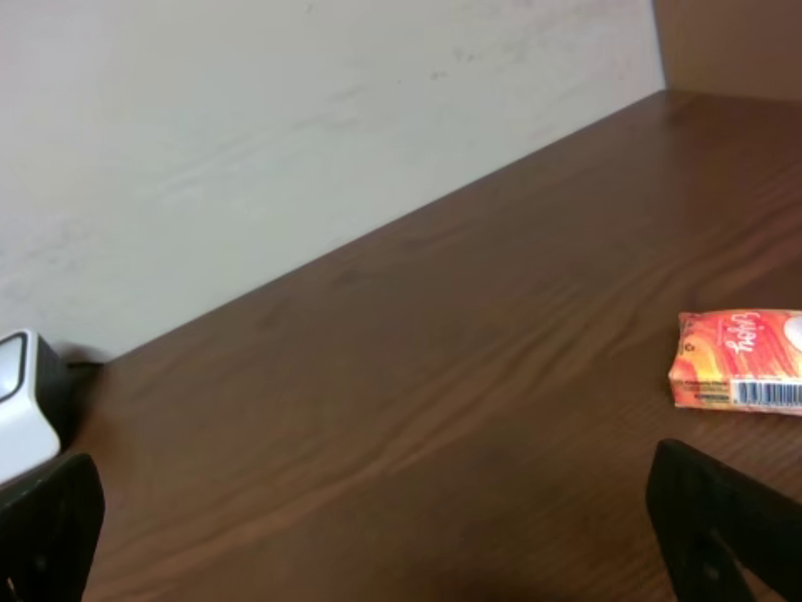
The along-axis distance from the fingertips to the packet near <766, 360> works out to 150 millimetres.
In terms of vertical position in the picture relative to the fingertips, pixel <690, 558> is further down.
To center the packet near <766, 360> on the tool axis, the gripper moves 189 millimetres right and 61 millimetres down.
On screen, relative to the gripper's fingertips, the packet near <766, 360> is higher.
